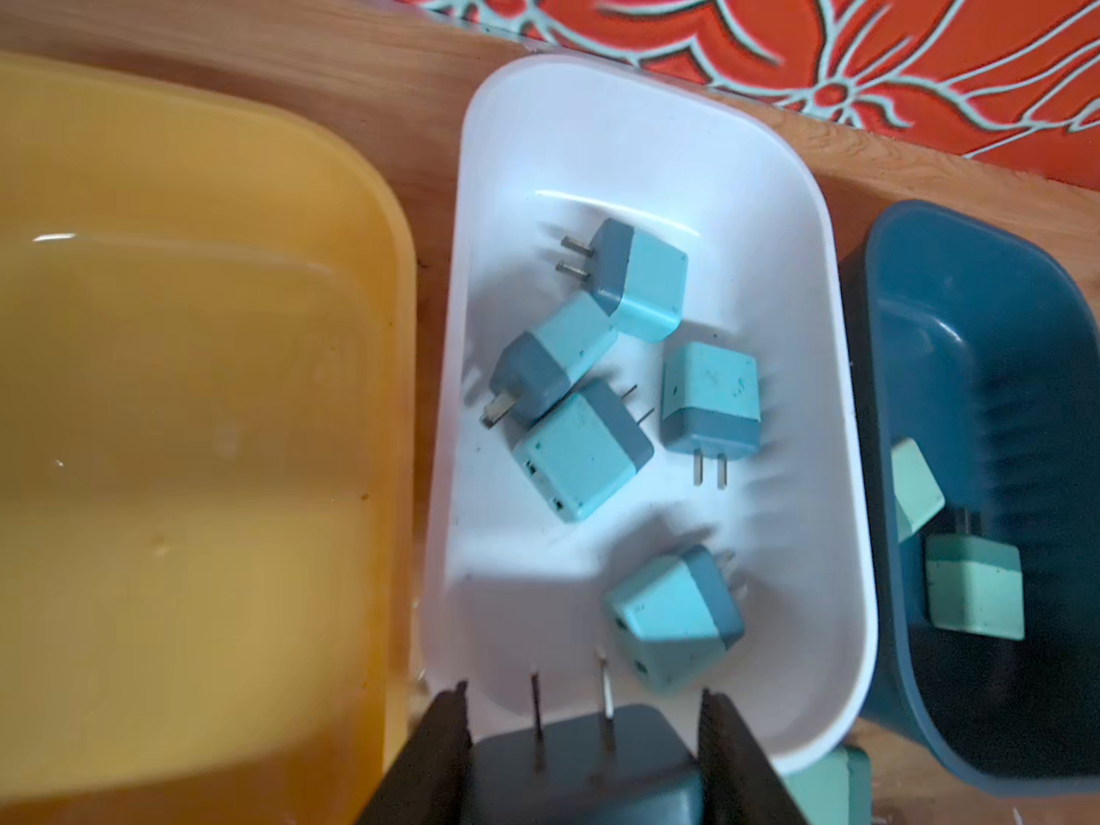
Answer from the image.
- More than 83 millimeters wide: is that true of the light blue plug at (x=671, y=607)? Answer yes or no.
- no
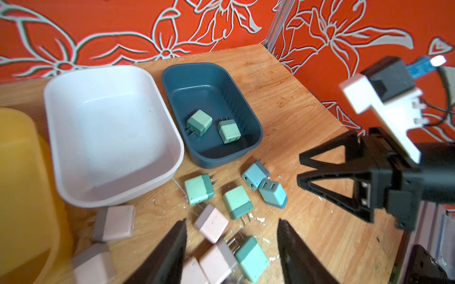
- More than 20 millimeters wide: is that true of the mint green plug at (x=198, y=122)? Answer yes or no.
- yes
